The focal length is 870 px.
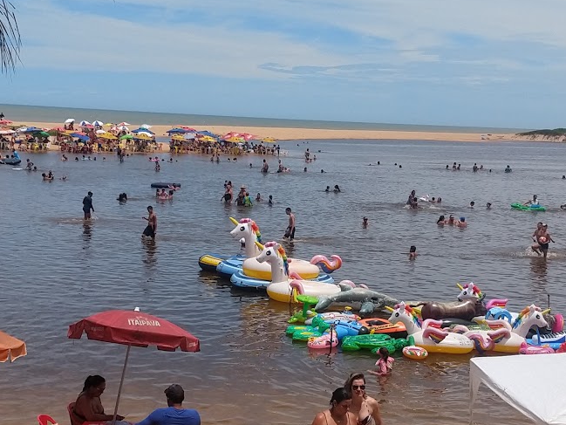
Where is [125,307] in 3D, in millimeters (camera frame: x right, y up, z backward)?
(-3401, -2038, -18840)

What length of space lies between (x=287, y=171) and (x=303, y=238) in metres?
28.1

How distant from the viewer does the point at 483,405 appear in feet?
44.0

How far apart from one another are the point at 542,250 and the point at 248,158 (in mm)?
46061

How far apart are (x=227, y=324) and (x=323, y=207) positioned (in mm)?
23012

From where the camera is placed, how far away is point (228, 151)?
7439 cm

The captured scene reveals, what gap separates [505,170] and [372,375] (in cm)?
6175

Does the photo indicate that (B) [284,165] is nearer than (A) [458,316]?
No

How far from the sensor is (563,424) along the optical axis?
20.5 ft

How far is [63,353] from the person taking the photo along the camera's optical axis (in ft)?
48.3

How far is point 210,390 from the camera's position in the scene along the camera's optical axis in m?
13.3

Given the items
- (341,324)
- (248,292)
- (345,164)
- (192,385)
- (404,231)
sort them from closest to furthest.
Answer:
(192,385) → (341,324) → (248,292) → (404,231) → (345,164)

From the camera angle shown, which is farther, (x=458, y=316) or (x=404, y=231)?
(x=404, y=231)

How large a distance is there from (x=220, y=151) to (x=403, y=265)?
50.4m

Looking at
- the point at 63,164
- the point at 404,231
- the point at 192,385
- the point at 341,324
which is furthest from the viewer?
the point at 63,164

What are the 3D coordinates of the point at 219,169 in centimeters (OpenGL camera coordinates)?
(-432, 294, -5891)

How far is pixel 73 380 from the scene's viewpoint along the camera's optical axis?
13.3 metres

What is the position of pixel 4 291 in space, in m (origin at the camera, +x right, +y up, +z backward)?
(-6.23, -1.75, -19.59)

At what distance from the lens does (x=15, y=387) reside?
12.8 m

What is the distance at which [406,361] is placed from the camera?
1559 centimetres

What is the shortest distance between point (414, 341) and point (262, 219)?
1976 cm

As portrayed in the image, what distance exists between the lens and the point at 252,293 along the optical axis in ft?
67.0

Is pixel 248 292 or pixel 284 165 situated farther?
pixel 284 165
